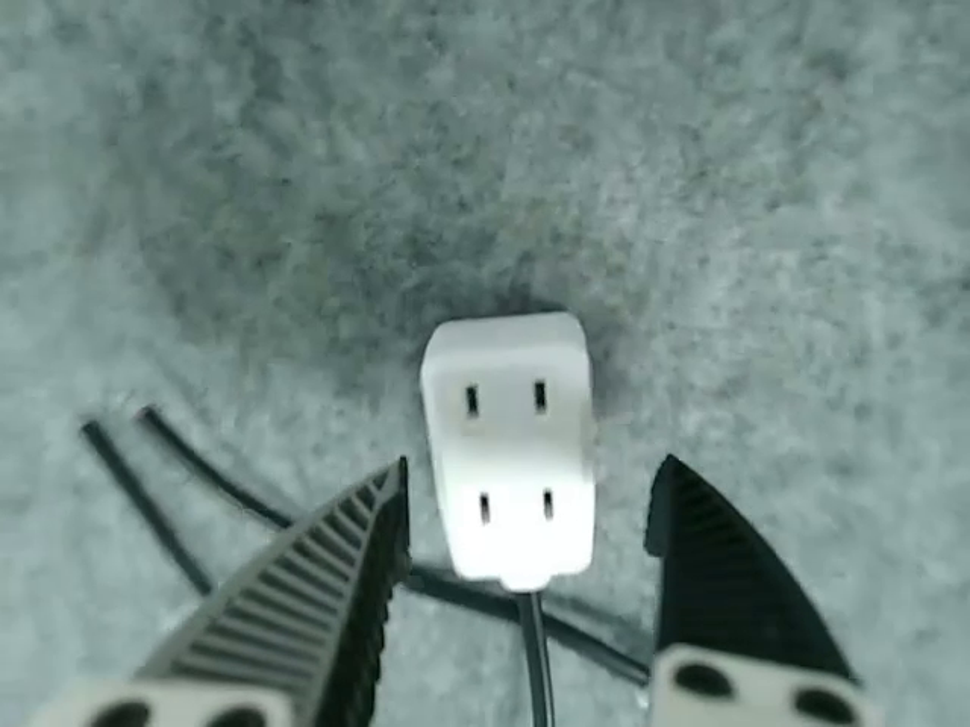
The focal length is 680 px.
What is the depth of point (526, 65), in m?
0.116
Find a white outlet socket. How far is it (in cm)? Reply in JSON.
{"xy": [508, 446], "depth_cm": 12.1}
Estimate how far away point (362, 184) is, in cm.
12.7
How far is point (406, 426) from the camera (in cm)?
14.7
